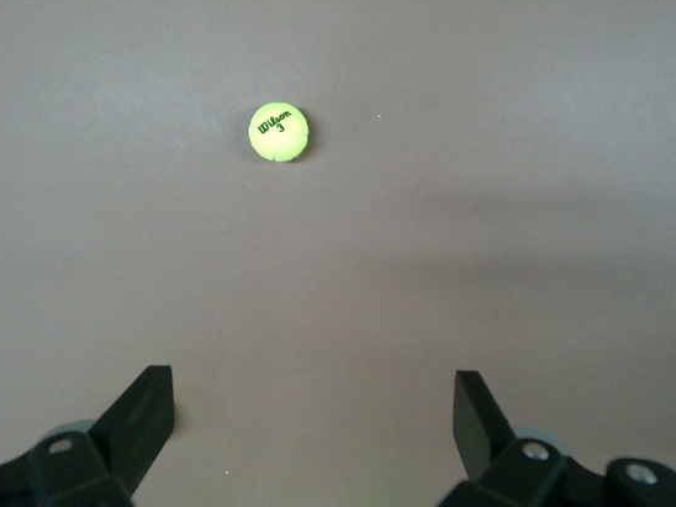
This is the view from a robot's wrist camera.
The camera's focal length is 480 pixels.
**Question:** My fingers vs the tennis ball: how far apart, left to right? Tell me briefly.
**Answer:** From here, 6.3 cm left.

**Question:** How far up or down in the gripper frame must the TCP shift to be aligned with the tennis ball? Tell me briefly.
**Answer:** Should be 13.1 cm up.

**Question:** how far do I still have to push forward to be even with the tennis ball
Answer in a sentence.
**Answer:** It's 38.1 cm.

